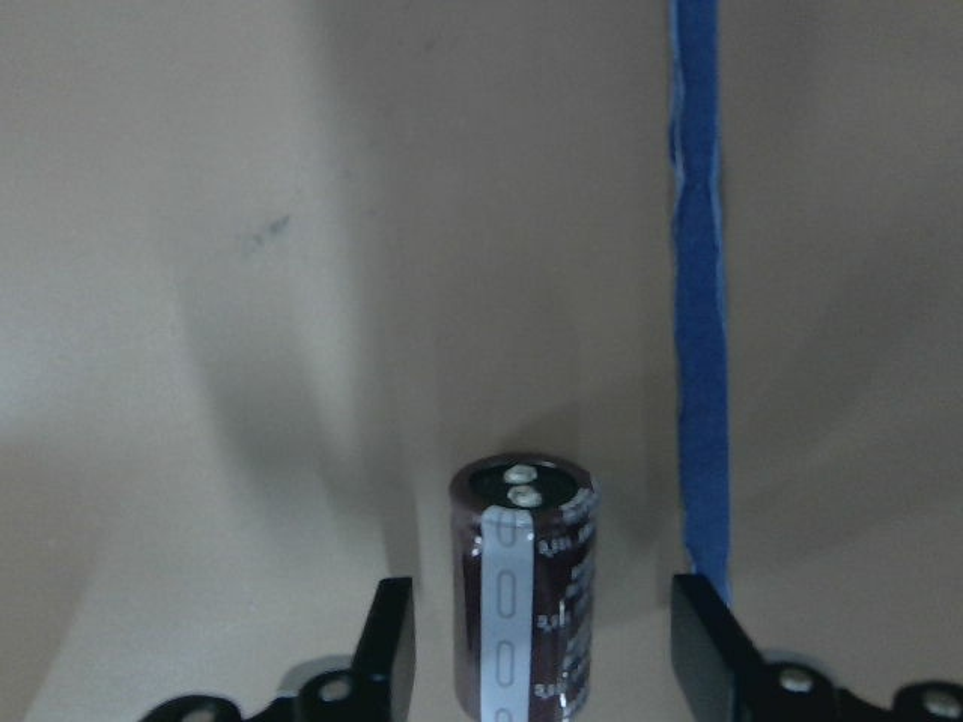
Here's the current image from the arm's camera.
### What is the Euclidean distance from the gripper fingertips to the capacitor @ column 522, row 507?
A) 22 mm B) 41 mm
B

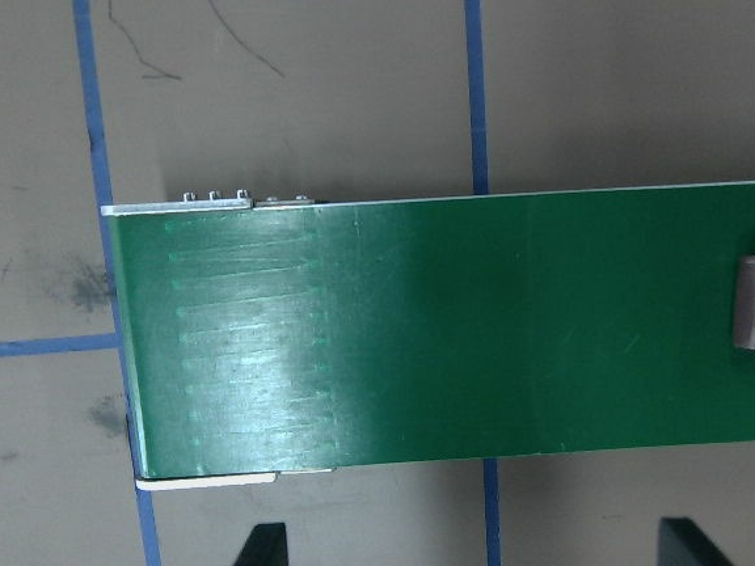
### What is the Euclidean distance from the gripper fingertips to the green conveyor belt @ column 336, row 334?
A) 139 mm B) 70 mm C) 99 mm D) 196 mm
D

